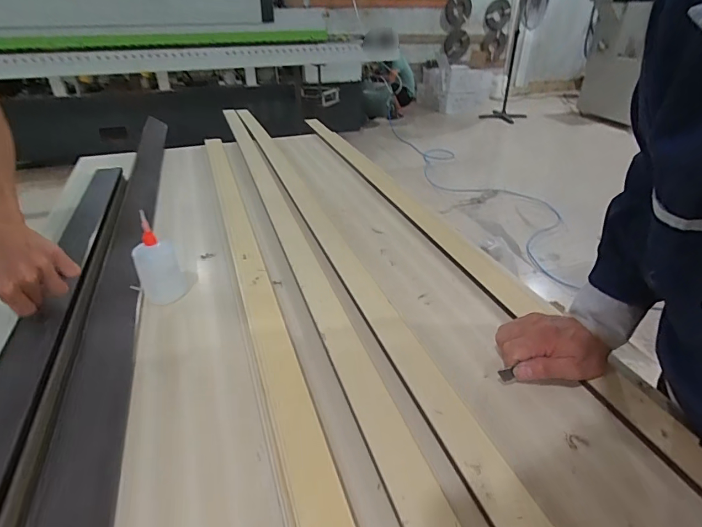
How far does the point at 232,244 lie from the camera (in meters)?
0.73

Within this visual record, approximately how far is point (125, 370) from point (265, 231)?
0.35 meters

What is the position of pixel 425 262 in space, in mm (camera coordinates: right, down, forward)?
(126, -2, 699)

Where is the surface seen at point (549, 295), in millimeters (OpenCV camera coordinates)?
(972, 155, 2015)

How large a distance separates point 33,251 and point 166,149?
82.8 cm

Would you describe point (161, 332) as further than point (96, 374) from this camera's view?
Yes

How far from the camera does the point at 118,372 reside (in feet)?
1.68

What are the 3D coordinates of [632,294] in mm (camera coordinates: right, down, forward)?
(314, 35, 460)

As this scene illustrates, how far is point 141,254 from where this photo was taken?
0.57 m

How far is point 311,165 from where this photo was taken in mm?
1108

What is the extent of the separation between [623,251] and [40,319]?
2.294ft

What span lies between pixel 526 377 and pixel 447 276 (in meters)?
0.23

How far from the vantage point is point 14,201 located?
497 mm

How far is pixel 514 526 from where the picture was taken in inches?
13.75

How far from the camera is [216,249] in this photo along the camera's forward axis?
731mm

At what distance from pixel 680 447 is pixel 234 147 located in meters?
1.20

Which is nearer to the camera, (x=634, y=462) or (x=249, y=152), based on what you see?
(x=634, y=462)

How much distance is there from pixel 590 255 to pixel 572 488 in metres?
2.28

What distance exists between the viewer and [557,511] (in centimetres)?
36.4

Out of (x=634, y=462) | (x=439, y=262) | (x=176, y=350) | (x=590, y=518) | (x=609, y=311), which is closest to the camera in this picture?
(x=590, y=518)

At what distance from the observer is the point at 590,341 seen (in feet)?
1.54

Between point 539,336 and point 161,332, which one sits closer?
point 539,336

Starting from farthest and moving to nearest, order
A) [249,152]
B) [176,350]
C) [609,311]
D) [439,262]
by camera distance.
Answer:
[249,152], [439,262], [176,350], [609,311]
